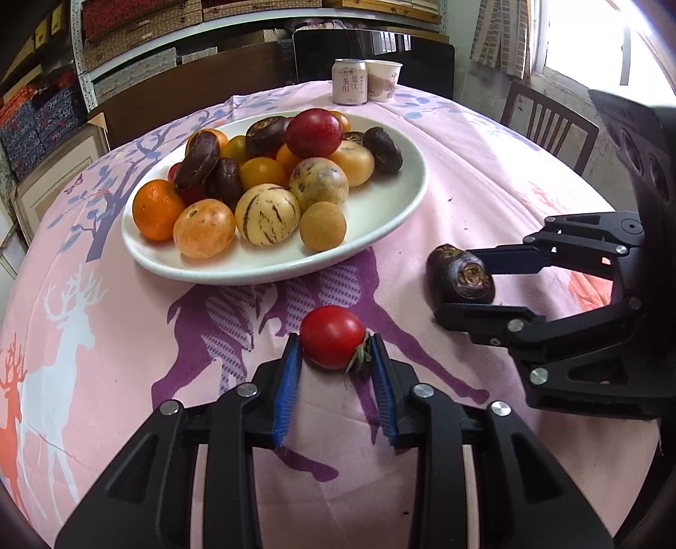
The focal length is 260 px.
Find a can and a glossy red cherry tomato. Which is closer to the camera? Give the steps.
Can: pixel (348, 73), depth ~ 34.3 cm
Glossy red cherry tomato: pixel (332, 332), depth ~ 10.6 cm
Compare the depths: 10.6 < 34.3
Answer: glossy red cherry tomato
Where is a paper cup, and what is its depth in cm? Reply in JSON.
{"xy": [383, 73], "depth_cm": 35.5}
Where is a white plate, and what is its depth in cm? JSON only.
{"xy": [381, 205], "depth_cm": 18.4}
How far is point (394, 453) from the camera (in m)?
0.095
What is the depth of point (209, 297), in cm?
14.7
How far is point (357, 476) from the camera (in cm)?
8.9
